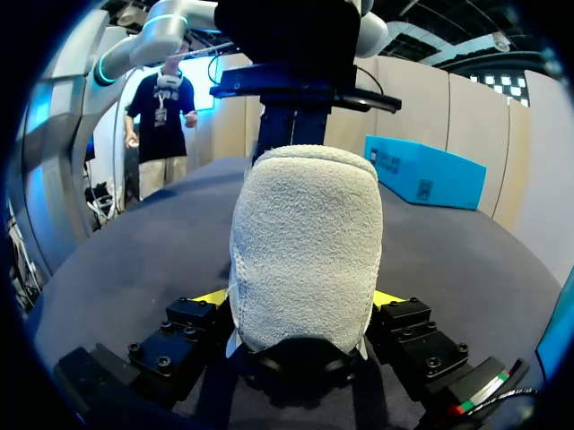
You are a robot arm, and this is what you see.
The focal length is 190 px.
How far is the point at 212,243 away from the point at 418,79? (Unit: centimetres) No need to be exact.
Answer: 220
Work out how far the point at 301,141 is from the camera's viewpoint. (Unit: centimetres) No need to be exact.
Answer: 12
If you measured straight from the point at 238,294 to the point at 311,236 with a ruler, what would you get? (Unit: centimetres) No need to be exact.
Answer: 4
Looking at this photo, what's the depth of the point at 418,79? (Unit: centimetres) No need to be exact.
Answer: 122
